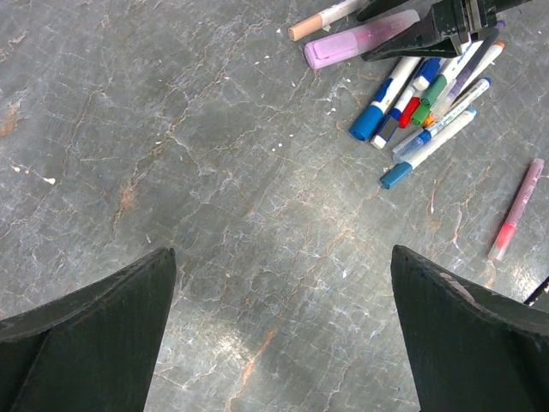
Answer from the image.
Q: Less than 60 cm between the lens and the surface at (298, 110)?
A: yes
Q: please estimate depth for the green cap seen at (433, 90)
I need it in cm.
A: 34.3 cm
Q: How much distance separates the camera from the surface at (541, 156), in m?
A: 0.389 m
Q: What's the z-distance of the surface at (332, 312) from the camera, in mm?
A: 339 mm
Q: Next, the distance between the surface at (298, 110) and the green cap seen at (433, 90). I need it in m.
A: 0.131 m
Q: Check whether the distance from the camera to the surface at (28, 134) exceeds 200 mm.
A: yes
